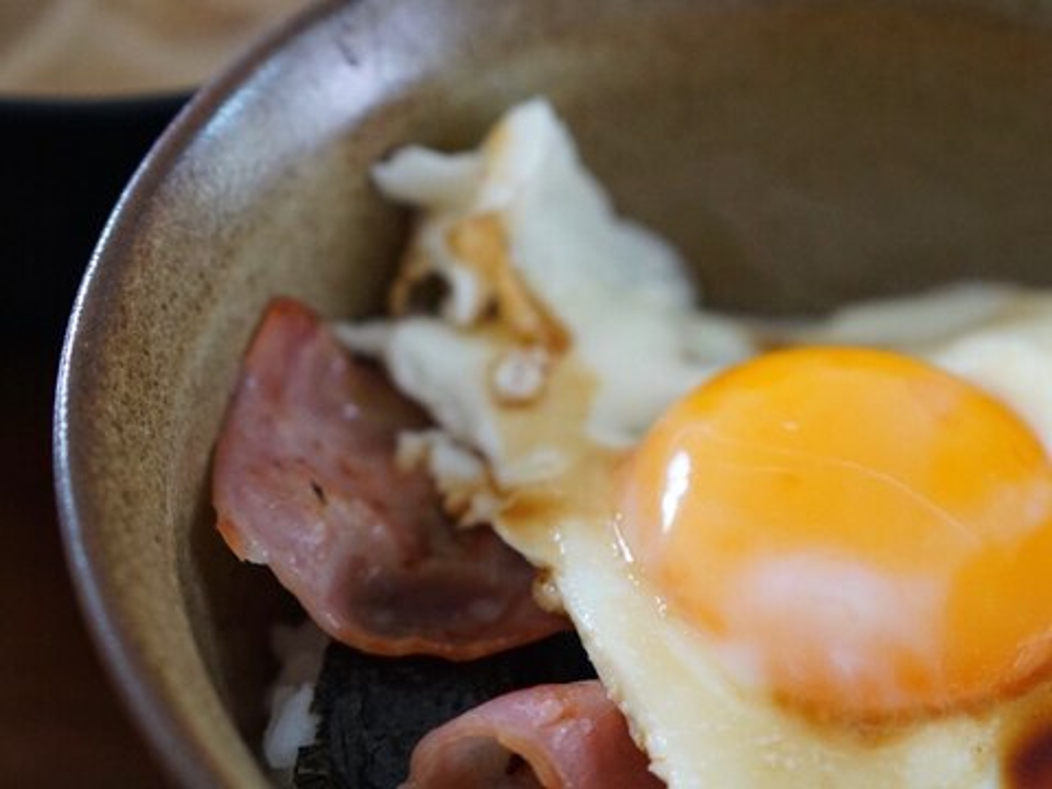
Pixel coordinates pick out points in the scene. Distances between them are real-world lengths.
How far is the point at (23,524) away from the point at (529,332)? Roughly is fine. 3 inches
Tell me the distance from the viewpoint to the bacon slice at (358,507). Roughly is fine. 10 inches
5.2 inches — is the point at (23,524) closer than that to the camera? No
I'd like the distance from the camera to the point at (264,213). Roughly is fine. 10 inches
Depth of the point at (158,665) from the viewer? Roughly is fine. 8 inches
Could you estimate how far the point at (529,332) is from the camera? Roughly is fine. 10 inches
